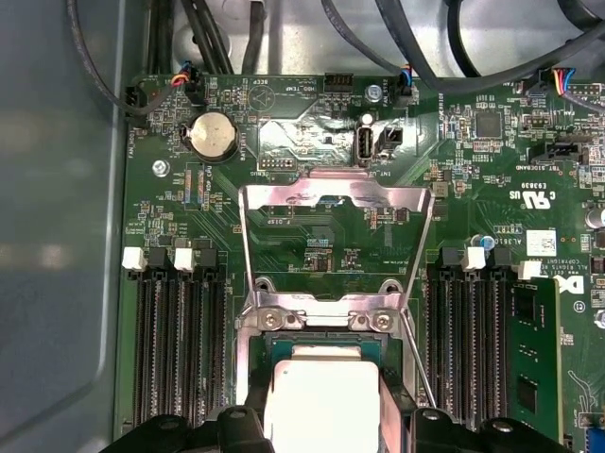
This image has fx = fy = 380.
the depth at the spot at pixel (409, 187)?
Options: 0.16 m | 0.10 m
0.16 m
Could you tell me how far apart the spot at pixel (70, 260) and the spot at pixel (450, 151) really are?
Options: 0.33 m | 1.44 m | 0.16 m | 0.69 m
0.16 m
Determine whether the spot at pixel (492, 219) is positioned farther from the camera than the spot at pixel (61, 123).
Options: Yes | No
Yes
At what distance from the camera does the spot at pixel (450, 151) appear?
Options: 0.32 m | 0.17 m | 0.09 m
0.17 m
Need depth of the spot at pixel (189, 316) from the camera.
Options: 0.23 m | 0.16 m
0.16 m
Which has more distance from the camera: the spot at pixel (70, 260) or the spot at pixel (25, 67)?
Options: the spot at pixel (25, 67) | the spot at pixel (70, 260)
the spot at pixel (70, 260)
